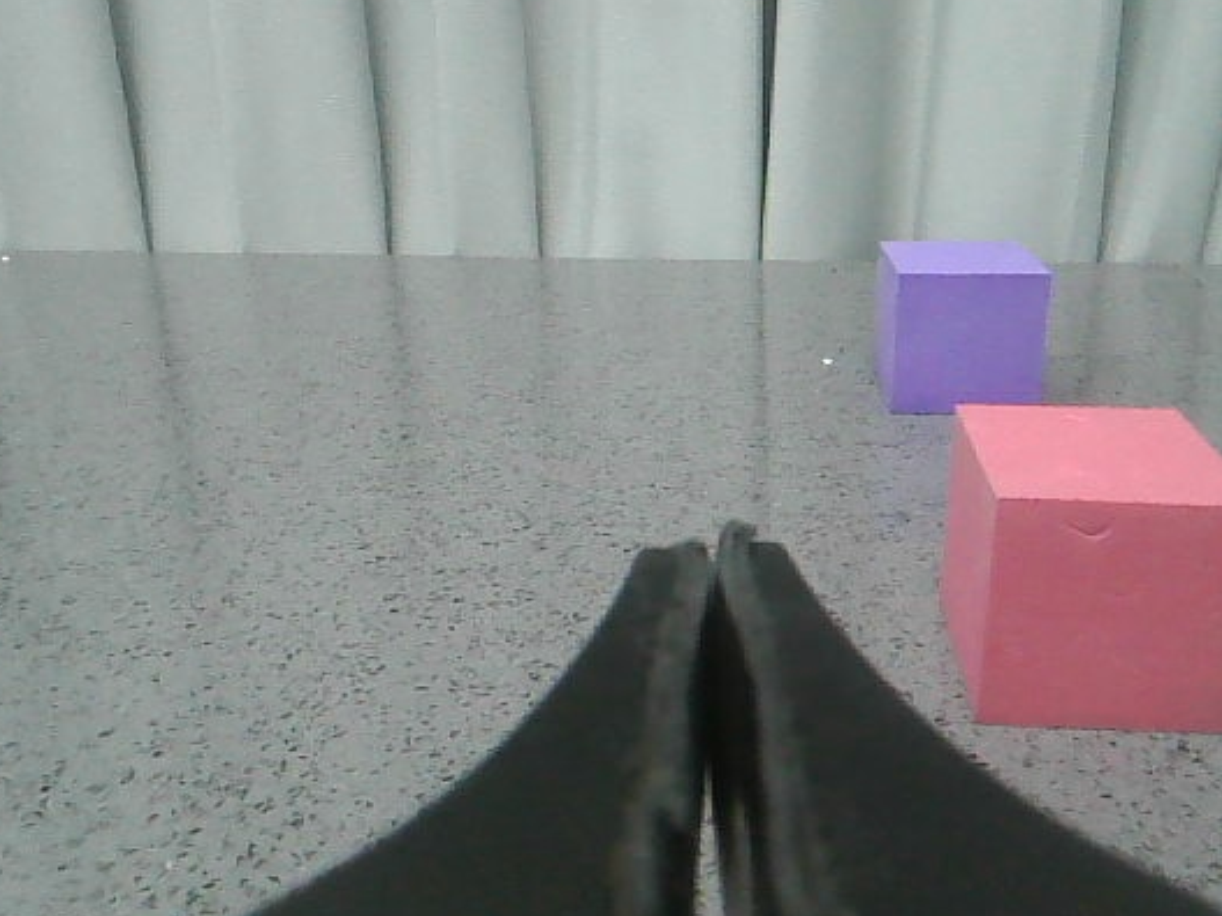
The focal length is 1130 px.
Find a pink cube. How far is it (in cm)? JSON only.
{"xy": [1107, 534], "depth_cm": 25.6}
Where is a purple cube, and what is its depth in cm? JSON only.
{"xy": [963, 304], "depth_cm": 45.4}
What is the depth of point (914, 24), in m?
0.699
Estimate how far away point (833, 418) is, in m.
0.465
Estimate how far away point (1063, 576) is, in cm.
26.0
